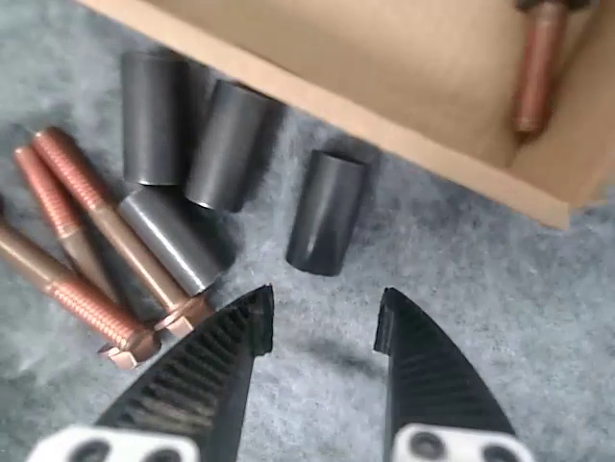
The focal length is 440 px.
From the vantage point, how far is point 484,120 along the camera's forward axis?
13.5 cm

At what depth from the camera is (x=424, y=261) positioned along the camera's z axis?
15.1cm

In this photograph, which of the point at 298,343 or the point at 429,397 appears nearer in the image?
the point at 429,397

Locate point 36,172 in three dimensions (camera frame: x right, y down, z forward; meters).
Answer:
(-0.088, -0.018, 0.144)

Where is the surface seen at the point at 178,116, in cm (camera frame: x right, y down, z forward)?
(-3.9, -3.4, 13.4)

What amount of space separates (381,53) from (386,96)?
1.3 centimetres

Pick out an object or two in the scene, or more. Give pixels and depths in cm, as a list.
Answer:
- copper bolt (539, 67): 12.1 cm

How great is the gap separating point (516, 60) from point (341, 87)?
53 millimetres

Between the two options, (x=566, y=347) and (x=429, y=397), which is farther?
(x=566, y=347)

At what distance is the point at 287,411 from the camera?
16.8cm

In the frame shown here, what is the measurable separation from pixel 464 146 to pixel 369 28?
0.153 feet

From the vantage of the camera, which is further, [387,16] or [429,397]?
[387,16]

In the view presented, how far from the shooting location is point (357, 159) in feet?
0.468

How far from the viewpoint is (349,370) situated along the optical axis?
0.532 ft

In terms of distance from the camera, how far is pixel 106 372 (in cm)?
16.9

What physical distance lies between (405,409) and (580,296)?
10.0cm

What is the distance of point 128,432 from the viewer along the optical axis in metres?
0.075

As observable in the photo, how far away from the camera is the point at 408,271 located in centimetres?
15.2
